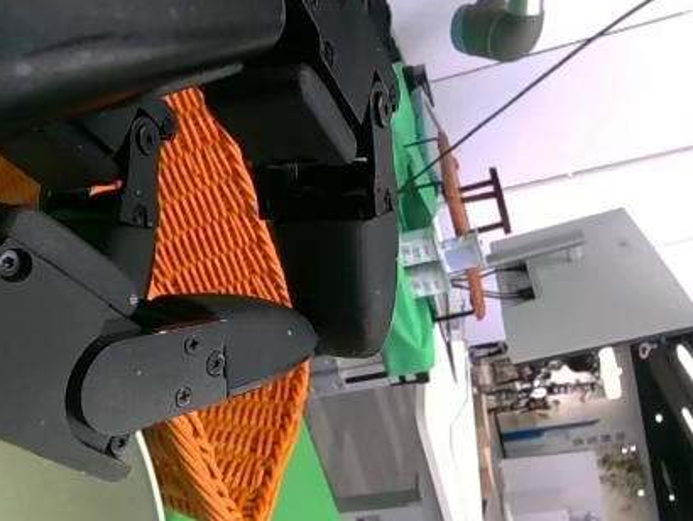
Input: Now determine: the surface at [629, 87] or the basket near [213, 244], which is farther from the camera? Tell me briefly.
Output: Farther: the surface at [629, 87]
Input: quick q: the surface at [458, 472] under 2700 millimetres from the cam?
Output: yes
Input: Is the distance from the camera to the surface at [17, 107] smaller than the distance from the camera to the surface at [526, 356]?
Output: yes
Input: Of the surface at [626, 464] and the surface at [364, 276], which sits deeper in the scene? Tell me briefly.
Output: Farther: the surface at [626, 464]
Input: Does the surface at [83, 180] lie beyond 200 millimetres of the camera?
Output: no
